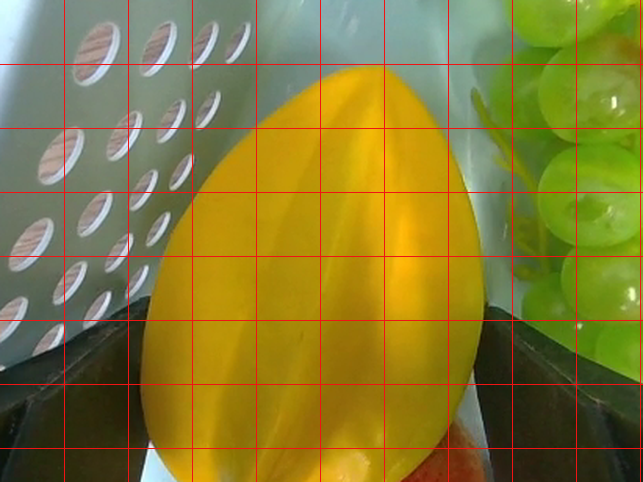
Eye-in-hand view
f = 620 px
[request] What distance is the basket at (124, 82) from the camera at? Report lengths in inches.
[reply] 3.5
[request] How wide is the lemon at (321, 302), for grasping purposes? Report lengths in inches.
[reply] 2.9
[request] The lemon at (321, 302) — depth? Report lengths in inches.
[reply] 3.8
